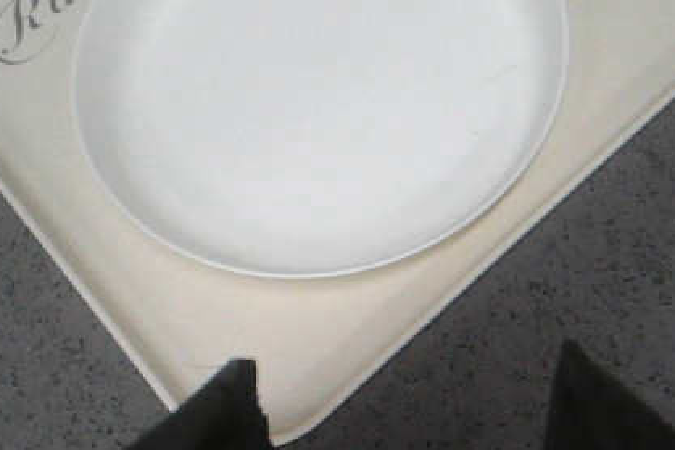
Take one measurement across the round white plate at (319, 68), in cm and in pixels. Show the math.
Actual size ≈ 18.3 cm
Opposite edges: (74, 80), (563, 80)
Size in the image = 563 − 74 = 489 px
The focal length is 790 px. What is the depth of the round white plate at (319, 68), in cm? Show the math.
Distance from the camera = focal length × actual size ÷ size in the image = 790 × 18.3 ÷ 489 = 29.6 cm
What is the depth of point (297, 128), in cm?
30.3
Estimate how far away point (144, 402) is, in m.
0.271
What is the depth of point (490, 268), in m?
0.279
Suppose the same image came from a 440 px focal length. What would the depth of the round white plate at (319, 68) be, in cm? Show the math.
Distance from the camera = focal length × actual size ÷ size in the image = 440 × 18.3 ÷ 489 = 16.5 cm
